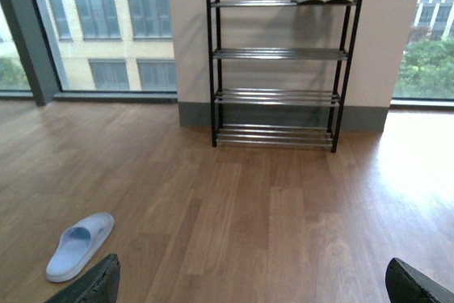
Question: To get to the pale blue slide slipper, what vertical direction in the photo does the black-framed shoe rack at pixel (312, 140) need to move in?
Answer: Down

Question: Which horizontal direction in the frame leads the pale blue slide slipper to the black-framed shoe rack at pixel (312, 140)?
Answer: Right

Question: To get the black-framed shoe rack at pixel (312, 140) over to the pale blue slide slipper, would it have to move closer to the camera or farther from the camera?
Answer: Closer

